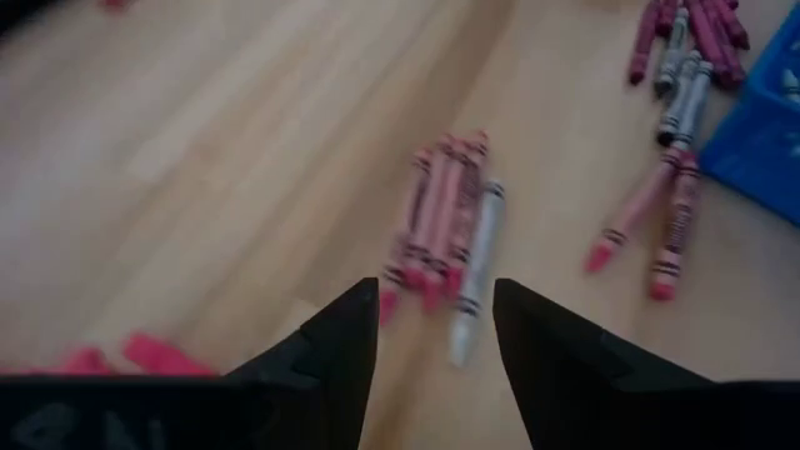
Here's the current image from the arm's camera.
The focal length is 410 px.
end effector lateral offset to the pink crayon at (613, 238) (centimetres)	8.6 right
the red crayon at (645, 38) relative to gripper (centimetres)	14.5 right; 8.2 up; 18.7 forward
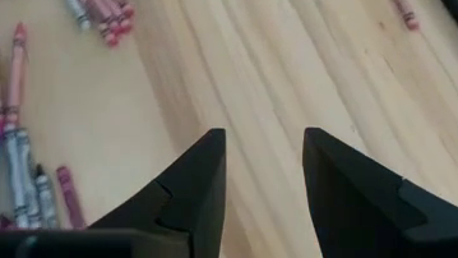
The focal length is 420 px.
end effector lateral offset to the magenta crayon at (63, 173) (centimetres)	13.8 left
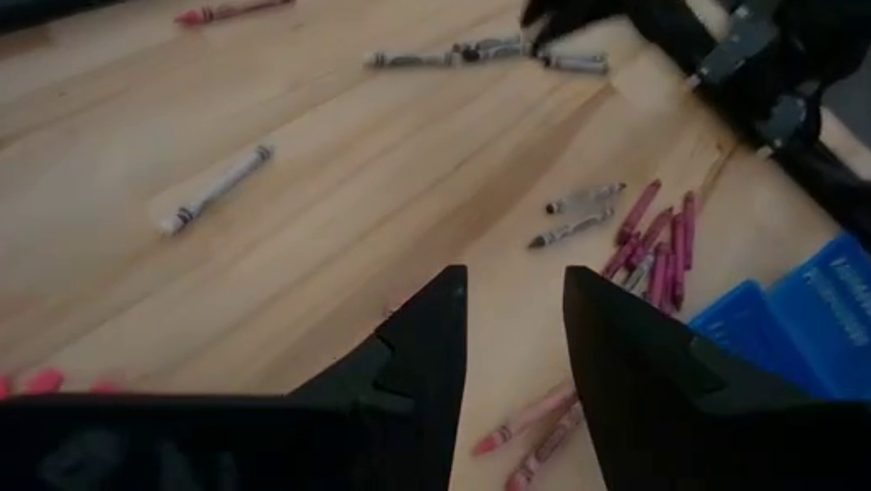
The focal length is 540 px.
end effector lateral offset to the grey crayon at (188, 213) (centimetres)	17.0 left
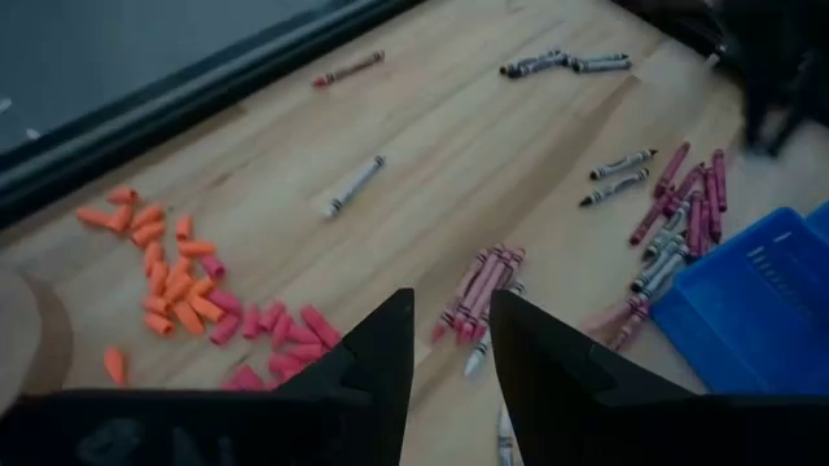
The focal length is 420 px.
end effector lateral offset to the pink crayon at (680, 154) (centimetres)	26.9 right
